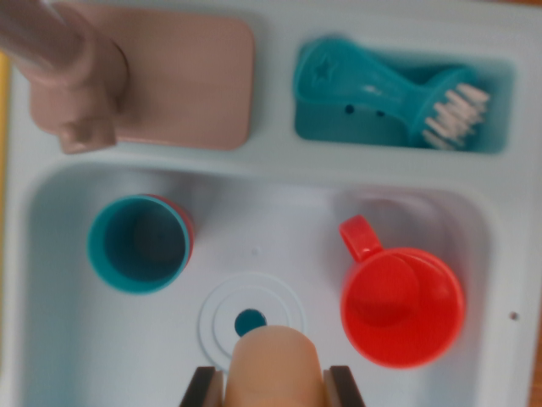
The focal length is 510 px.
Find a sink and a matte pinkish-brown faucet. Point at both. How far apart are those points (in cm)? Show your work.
Sink: pixel (59, 340), depth ~ 26.0 cm
Matte pinkish-brown faucet: pixel (76, 77), depth ~ 15.6 cm
Difference in the image plane ~ 11.5 cm
Depth difference = 26.0 - 15.6 = 10.4 cm
Total distance = sqrt(difference in the image plane**2 + depth difference**2) = sqrt(11.5**2 + 10.4**2) = 15.5 cm
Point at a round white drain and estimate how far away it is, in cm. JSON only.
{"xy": [222, 315], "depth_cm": 28.9}
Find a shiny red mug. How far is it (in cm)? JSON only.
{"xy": [401, 305], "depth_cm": 28.5}
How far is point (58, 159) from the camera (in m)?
0.213
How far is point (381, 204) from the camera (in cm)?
28.5
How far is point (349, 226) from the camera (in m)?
0.254
